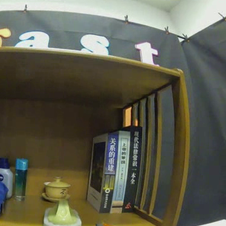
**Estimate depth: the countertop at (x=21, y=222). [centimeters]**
The distance from the camera to the countertop at (x=21, y=222) is 32.1 cm.

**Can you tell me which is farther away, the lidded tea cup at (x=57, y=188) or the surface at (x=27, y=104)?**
Looking at the lidded tea cup at (x=57, y=188) and the surface at (x=27, y=104), the one further back is the surface at (x=27, y=104).

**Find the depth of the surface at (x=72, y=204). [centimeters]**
The z-distance from the camera to the surface at (x=72, y=204) is 54.7 cm.

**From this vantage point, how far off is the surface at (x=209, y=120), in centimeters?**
Measured from the camera, the surface at (x=209, y=120) is 132.9 cm away.

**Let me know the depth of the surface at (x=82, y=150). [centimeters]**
The surface at (x=82, y=150) appears at a camera distance of 68.5 cm.

